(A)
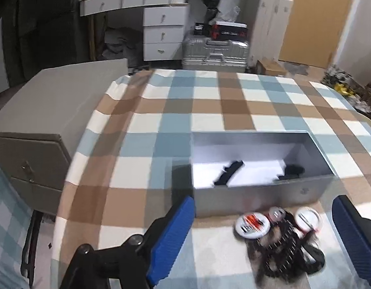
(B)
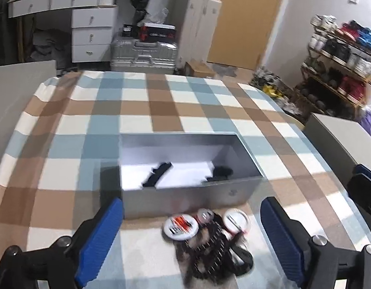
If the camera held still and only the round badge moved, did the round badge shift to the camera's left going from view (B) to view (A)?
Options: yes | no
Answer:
no
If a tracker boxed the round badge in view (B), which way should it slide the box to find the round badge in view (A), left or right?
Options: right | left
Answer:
right
